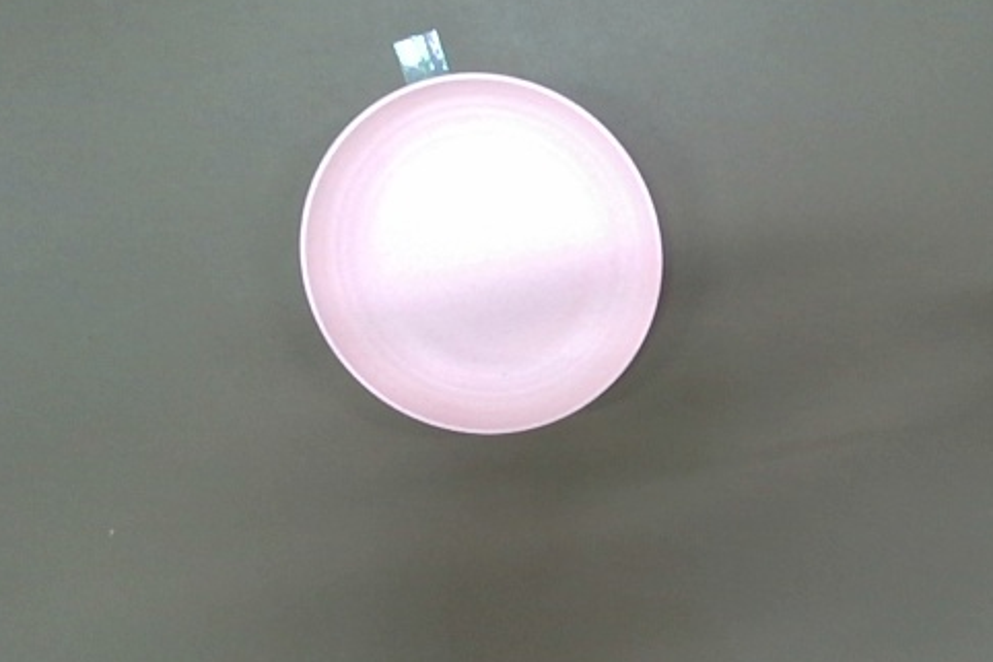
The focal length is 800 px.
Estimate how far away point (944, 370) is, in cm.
50.5
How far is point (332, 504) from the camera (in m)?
0.508
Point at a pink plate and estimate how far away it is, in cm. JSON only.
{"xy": [481, 246], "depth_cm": 45.9}
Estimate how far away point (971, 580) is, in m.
0.556
